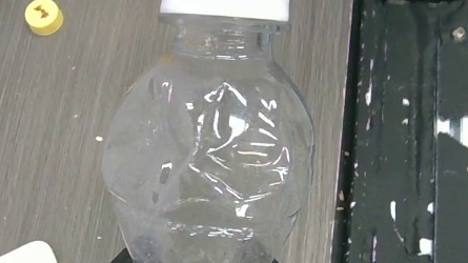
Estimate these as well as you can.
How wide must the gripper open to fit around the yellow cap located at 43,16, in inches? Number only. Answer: 1.2
